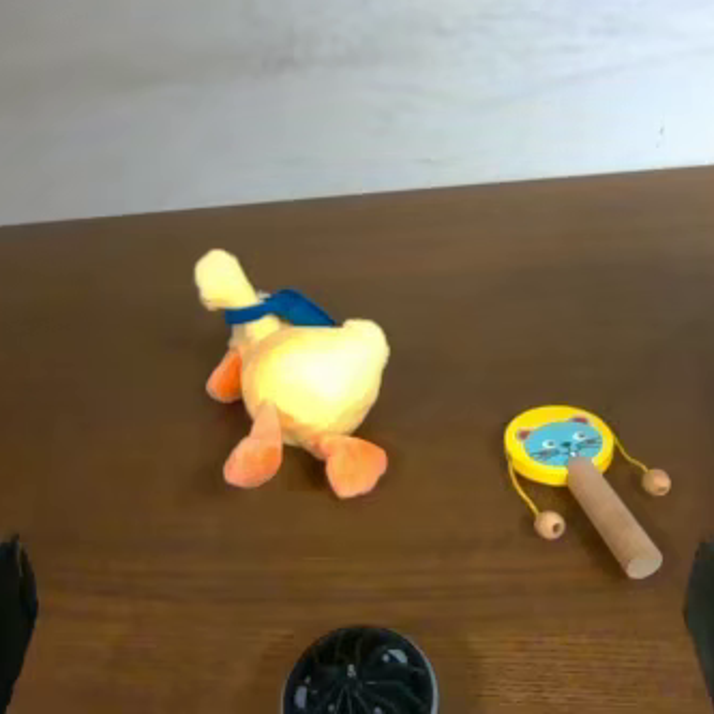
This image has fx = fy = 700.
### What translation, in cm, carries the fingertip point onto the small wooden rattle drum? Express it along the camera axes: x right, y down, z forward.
(9.3, 1.8, 23.4)

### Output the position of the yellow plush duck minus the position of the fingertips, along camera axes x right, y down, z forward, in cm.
(-2.9, -1.5, 24.0)

